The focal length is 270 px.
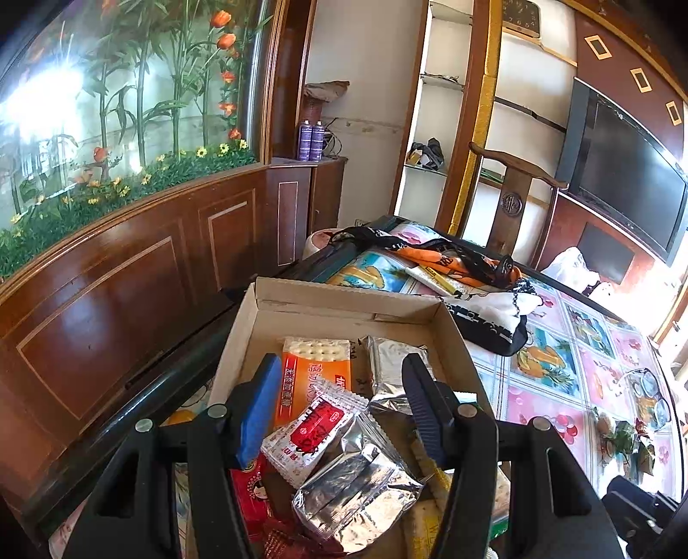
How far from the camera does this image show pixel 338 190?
1.59 metres

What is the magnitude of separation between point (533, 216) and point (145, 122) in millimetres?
1859

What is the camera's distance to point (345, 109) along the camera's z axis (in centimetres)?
135.5

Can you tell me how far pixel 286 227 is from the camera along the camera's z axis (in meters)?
1.37

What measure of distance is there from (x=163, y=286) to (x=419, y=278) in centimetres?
87.7

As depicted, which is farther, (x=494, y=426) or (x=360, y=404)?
(x=360, y=404)

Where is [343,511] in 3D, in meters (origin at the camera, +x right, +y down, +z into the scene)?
(0.001, 0.125, 0.110)

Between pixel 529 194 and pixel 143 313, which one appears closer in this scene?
pixel 143 313

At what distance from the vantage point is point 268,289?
26.0 centimetres

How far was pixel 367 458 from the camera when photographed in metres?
0.13

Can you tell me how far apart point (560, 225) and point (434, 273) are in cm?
137.5

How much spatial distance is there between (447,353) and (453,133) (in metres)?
1.37

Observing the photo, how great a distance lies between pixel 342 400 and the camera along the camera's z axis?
0.539 ft

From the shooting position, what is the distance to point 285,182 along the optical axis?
3.960 ft

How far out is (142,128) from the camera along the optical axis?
55.1 cm

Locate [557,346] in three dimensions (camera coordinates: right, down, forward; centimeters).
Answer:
(32.7, 8.7, 29.7)

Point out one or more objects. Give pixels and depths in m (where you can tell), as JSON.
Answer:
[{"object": "red-and-white sachet", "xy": [314, 434], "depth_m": 0.142}, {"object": "cardboard box", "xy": [344, 297], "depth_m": 0.269}, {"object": "wooden chair", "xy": [512, 202], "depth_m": 0.852}, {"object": "wood-panelled cabinet", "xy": [108, 301]}, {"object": "orange cracker pack", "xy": [318, 370], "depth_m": 0.199}]

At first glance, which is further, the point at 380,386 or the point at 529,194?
the point at 529,194
